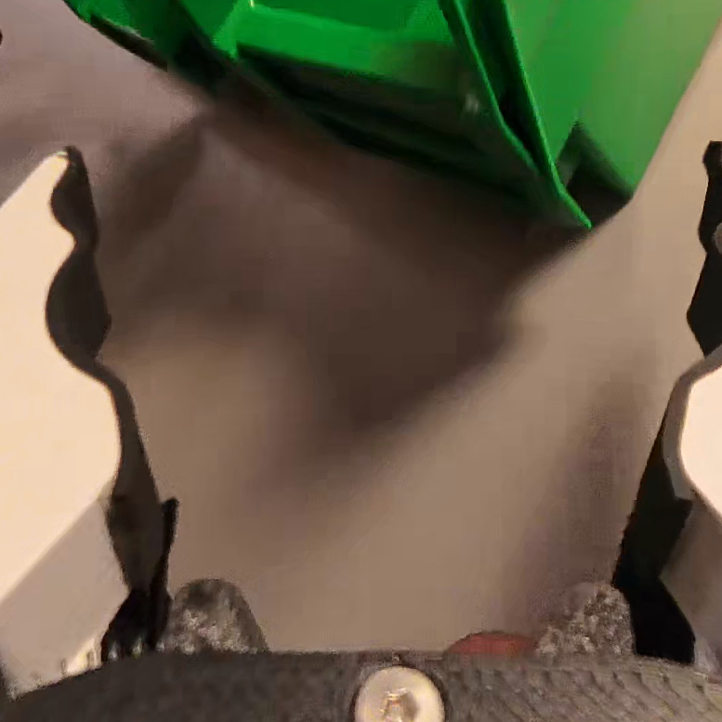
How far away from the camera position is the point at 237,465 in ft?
0.808

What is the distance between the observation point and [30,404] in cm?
8.1

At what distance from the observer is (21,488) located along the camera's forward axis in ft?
0.245

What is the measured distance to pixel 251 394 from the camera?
251 millimetres

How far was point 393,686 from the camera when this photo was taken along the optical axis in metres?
0.059

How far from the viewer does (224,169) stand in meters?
0.294

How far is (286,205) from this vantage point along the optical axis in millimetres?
266
